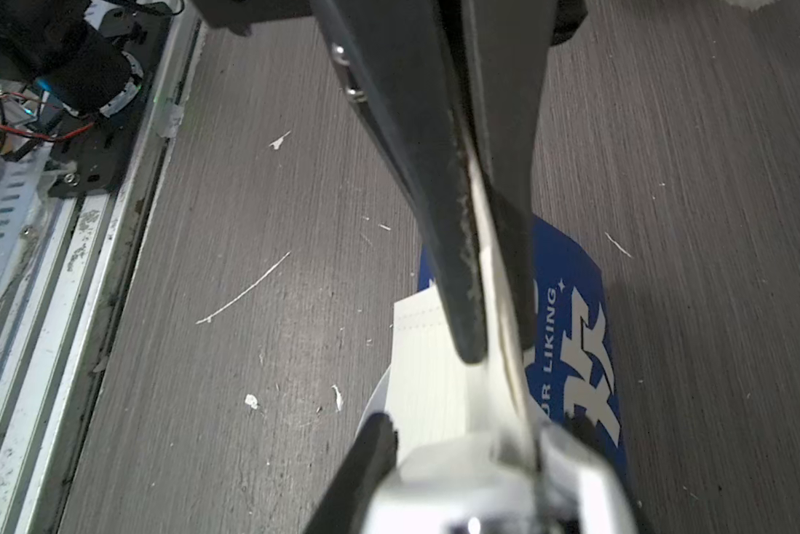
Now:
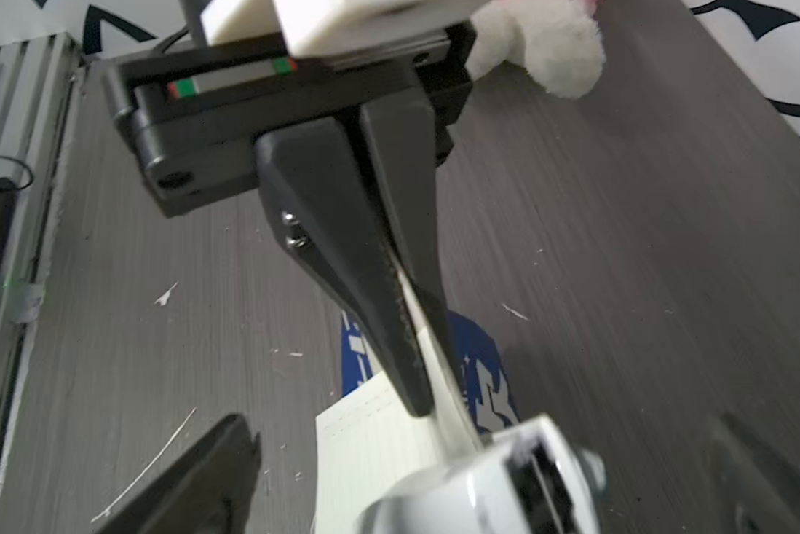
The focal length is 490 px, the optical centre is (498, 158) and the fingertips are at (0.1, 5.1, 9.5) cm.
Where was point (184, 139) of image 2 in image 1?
out of view
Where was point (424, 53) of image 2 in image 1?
out of view
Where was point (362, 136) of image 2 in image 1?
out of view
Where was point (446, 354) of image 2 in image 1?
[513, 288]
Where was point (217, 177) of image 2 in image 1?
out of view
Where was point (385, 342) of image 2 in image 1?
[436, 254]
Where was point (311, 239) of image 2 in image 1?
[362, 88]
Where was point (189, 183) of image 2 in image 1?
out of view
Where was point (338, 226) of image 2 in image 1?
[393, 72]
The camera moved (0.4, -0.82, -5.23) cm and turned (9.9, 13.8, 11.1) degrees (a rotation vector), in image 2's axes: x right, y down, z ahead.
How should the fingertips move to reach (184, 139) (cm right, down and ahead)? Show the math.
In image 1: out of view, so can't triangulate
Estimated depth: about 11.9 cm
Right of the camera = (x - centre x) * depth / focal length = (184 - 498) * 11.9 / 490 = -7.6 cm
Down from the camera = (y - centre y) * depth / focal length = (139 - 158) * 11.9 / 490 = -0.5 cm
Offset = (right, down, depth) - fingertips = (-7.6, -0.5, 11.9) - (0.1, 5.1, 9.5) = (-7.7, -5.6, 2.4) cm
Is that point where the fingertips would close? no
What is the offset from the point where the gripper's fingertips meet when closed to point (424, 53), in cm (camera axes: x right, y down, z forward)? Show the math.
In image 1: out of view, so can't triangulate
Estimated depth: about 15.9 cm
Right of the camera: about -2.4 cm
Down from the camera: about -3.2 cm
Offset = (right, down, depth) - fingertips = (-2.4, -3.2, 15.9) - (0.1, 5.1, 9.5) = (-2.5, -8.3, 6.4) cm
Is that point where the fingertips would close? no
